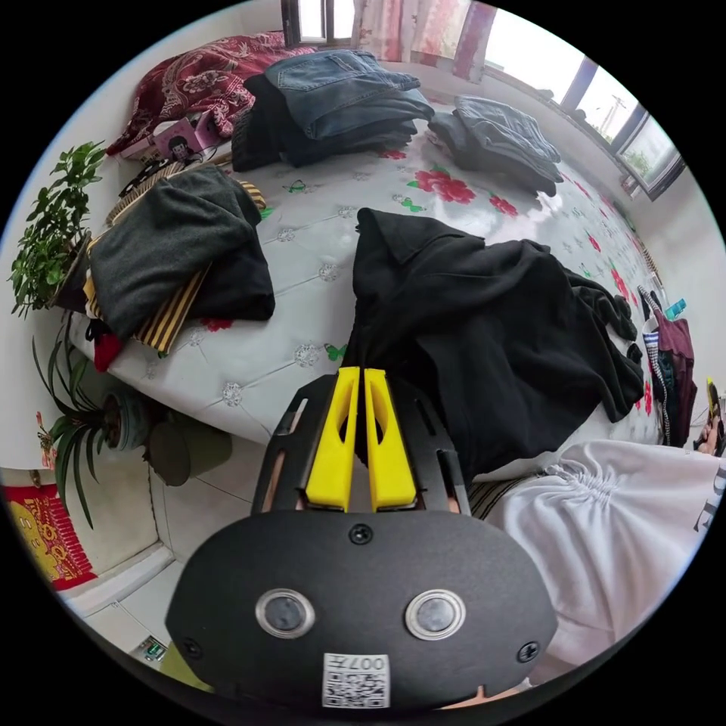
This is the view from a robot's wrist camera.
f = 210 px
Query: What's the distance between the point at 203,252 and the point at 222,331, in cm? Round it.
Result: approx 11 cm
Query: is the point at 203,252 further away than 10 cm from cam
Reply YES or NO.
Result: YES.
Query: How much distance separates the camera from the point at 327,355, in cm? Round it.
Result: 27 cm from the camera.
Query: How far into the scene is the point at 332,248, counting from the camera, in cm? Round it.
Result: Roughly 30 cm.
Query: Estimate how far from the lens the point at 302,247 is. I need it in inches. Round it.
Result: Close to 12 in.
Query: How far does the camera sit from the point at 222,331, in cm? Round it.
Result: I'd estimate 26 cm.
